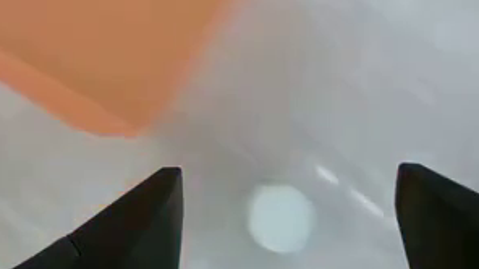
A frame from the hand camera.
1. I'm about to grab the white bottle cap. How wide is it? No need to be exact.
3 cm
